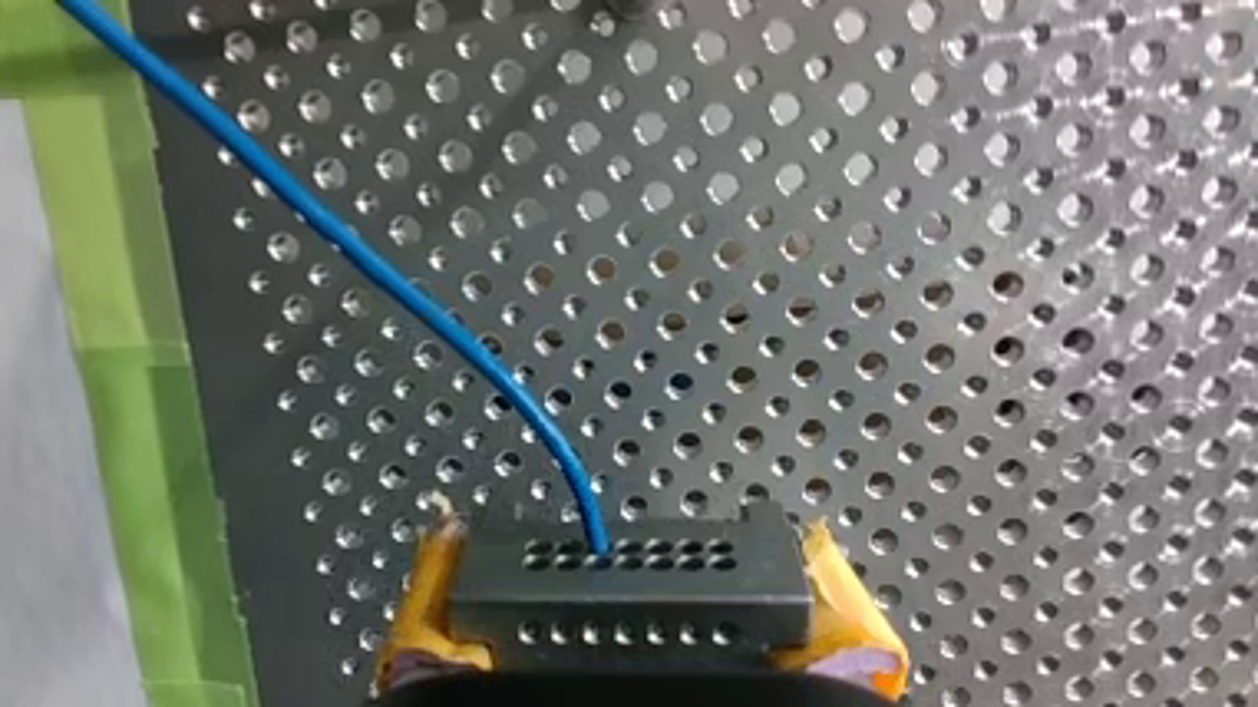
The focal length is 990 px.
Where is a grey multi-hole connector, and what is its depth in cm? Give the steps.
Position in the image: (695, 599)
Endpoints: (453, 591), (806, 587)
Apparent size = sqrt((806 - 453)**2 + (591 - 587)**2) = 353 px
True size ~ 4.0 cm
Distance = focal length * true size / apparent size = 990 * 4.0 / 353 = 11.2 cm
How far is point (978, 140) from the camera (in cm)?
28.9
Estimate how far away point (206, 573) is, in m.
0.35
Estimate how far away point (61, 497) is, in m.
0.35
